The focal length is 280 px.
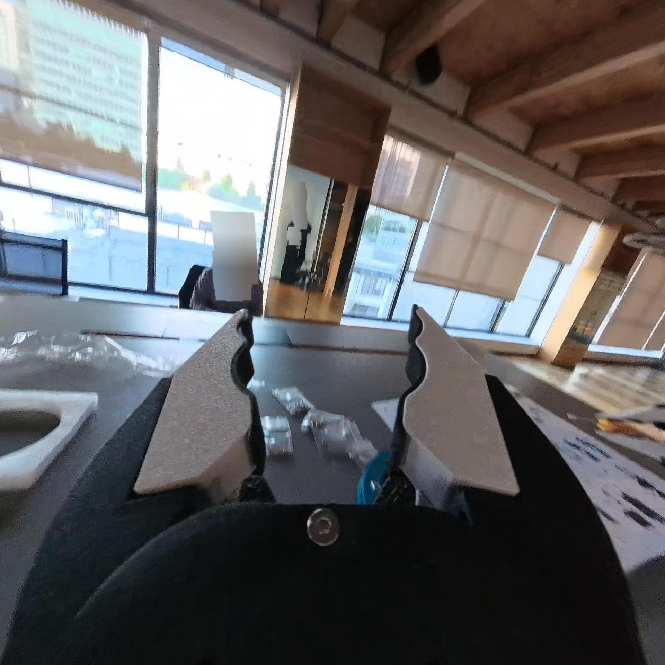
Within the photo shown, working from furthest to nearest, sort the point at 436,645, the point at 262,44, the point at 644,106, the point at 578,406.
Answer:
the point at 644,106 > the point at 262,44 > the point at 578,406 > the point at 436,645

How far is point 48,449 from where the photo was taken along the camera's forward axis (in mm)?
245

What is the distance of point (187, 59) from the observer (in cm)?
260.0

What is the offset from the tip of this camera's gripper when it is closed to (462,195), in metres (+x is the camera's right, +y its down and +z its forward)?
(1.846, -1.934, 3.806)

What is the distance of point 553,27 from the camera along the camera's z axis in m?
2.32

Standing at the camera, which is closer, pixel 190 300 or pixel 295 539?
pixel 295 539

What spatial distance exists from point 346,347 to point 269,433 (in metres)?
0.37

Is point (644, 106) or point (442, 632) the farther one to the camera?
point (644, 106)

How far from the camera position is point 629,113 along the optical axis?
294.4 centimetres

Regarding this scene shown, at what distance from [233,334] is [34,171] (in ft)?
12.89

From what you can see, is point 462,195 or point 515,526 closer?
point 515,526

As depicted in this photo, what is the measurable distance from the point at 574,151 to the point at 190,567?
241.44 inches

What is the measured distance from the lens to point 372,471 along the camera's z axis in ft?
0.73

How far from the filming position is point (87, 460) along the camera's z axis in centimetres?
25.8

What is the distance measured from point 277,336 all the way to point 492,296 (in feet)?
17.21

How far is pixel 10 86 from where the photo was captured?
2316mm

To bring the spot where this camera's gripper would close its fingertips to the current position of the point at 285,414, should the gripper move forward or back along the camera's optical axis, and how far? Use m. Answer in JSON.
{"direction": "forward", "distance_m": 0.234}

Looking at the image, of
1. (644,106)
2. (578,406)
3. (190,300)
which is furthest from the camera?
(644,106)

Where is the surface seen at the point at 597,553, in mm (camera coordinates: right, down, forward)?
(47, 39, 50)

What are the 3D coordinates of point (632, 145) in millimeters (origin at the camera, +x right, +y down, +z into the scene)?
(3996, -2493, 3715)

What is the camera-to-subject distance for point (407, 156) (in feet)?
11.36

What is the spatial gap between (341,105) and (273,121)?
0.74 meters

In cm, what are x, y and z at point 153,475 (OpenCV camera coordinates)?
(-4.0, 3.2, 6.2)

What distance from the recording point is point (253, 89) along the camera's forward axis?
285.4 cm

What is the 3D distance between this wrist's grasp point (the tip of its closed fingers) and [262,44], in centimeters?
357.7

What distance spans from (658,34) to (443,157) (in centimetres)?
190.1

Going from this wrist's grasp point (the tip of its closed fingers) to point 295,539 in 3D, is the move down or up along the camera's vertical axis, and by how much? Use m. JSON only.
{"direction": "down", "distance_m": 0.050}
